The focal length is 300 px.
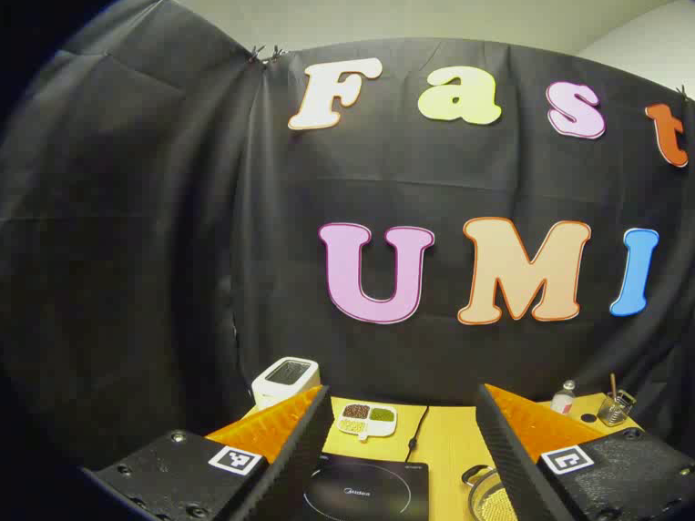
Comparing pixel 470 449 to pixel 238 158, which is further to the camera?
pixel 238 158

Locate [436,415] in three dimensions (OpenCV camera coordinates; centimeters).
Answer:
(22.3, 48.8, 66.7)

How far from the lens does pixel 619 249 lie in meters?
0.531

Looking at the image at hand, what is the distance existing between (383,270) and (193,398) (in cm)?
67.7

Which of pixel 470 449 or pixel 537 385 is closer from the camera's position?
pixel 470 449

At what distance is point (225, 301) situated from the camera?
0.844 metres

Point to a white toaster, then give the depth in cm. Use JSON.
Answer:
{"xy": [284, 379], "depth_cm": 64.9}

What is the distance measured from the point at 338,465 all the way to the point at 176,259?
0.649 metres

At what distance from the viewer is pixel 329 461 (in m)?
0.475

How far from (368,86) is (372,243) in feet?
1.708

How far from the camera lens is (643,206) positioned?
0.485 meters

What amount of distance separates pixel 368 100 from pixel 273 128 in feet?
1.007

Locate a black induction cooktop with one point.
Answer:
(363, 508)

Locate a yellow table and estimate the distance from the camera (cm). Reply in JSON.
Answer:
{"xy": [450, 454], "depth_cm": 50.4}

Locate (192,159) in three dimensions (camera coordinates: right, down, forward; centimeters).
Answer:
(-43.1, -29.7, 66.1)

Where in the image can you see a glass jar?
(614, 408)

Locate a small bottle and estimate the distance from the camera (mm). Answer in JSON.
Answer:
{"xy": [564, 396], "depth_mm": 483}

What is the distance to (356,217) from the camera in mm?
732

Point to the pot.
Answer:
(494, 504)

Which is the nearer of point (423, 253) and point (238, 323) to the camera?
point (423, 253)

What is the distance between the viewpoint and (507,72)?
0.579 meters

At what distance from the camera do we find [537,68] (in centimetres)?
54.9

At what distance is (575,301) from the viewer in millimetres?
578
